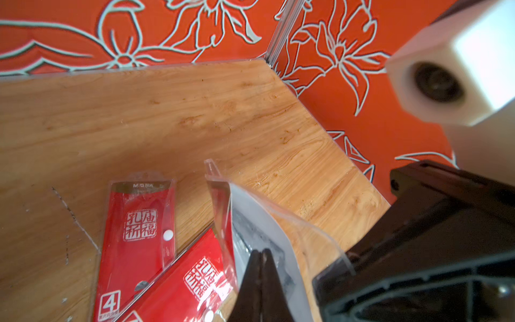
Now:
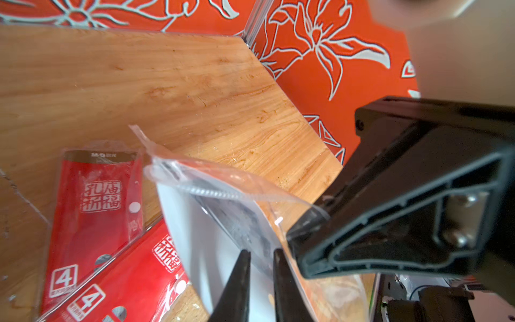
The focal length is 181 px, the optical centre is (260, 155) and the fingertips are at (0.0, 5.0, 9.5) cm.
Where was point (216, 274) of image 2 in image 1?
out of view
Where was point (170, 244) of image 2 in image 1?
[199, 273]
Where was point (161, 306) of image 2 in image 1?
out of view
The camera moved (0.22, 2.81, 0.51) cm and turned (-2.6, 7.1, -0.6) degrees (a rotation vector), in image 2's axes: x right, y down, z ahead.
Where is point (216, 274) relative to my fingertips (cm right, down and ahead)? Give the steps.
In image 1: out of view, so can't triangulate
Depth ≈ 10.6 cm
Right of the camera ≈ -2.6 cm
Down from the camera ≈ 6.5 cm
From the fingertips = (right, down, depth) − fingertips = (-2.6, 6.5, 10.6) − (0.0, 5.0, 9.5) = (-2.6, 1.5, 1.1) cm
Would closing now pinch that exact spot? maybe
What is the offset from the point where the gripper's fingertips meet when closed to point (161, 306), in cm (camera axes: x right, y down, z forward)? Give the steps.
In image 1: out of view, so can't triangulate
Depth ≈ 19.7 cm
Right of the camera ≈ -10.8 cm
Down from the camera ≈ 15.4 cm
From the fingertips = (right, down, depth) − fingertips = (-10.8, 15.4, 19.7) − (0.0, 5.0, 9.5) = (-10.8, 10.4, 10.2) cm
Would closing now pinch that exact spot? no
